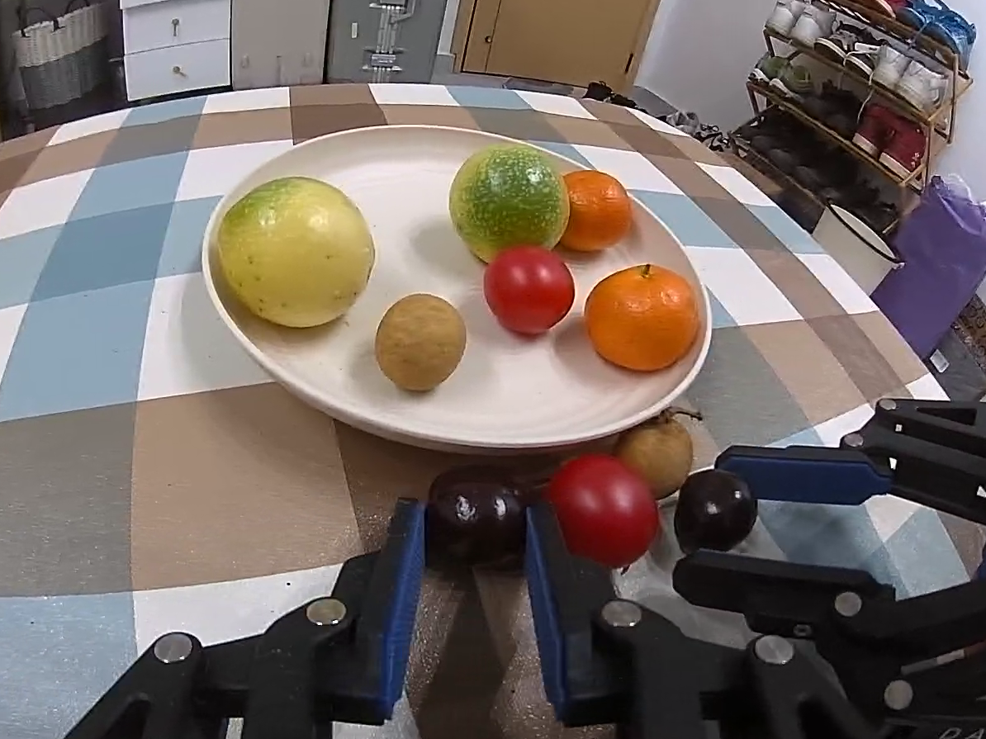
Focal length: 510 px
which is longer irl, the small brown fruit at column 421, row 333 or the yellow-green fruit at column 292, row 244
The yellow-green fruit.

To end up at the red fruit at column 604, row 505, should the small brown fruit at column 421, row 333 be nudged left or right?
Right.

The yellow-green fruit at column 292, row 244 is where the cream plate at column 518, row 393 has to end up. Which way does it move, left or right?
Left.

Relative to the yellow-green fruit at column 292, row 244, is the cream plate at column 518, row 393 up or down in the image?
Down.

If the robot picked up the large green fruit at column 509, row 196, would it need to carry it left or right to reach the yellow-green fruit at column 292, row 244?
Left.

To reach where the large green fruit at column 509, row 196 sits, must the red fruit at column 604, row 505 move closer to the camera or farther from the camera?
Farther.

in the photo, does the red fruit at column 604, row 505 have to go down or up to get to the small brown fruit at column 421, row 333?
Up.

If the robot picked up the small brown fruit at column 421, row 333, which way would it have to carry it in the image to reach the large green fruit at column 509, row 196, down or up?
Up.

